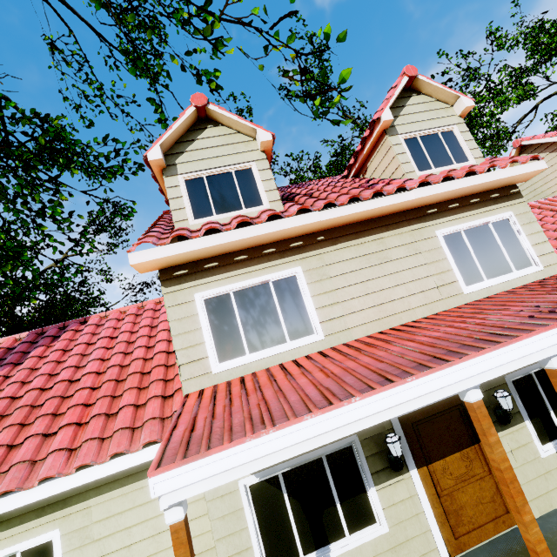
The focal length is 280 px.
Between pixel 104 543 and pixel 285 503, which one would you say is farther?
pixel 104 543

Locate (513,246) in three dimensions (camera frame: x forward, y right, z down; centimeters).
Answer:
(600, 507, -68)

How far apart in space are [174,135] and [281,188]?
435cm

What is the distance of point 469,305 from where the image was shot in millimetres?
5270

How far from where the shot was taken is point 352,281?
17.4ft

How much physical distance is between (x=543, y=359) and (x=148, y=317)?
8085mm

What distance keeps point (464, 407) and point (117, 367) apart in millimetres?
6978

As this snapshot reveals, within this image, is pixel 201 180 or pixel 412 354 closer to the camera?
pixel 412 354

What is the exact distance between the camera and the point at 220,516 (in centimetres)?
407

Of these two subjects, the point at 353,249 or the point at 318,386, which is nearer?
the point at 318,386

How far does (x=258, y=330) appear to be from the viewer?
4.92 meters

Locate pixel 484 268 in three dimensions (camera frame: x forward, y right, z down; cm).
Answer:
(577, 426, -21)

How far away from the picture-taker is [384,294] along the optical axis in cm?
531

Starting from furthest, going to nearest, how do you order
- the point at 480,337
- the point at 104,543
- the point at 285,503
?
1. the point at 104,543
2. the point at 285,503
3. the point at 480,337

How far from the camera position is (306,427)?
2672 mm

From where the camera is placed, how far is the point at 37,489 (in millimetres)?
4262

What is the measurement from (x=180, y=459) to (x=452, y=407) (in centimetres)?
472

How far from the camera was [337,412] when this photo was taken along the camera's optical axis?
274 centimetres

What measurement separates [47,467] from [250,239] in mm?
4829

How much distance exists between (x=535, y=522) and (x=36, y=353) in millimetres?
9595

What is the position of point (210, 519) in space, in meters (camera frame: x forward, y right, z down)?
(4.05, -0.99, 3.50)

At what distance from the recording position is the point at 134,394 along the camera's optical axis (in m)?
5.41

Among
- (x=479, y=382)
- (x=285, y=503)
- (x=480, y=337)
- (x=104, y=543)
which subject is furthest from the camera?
(x=104, y=543)
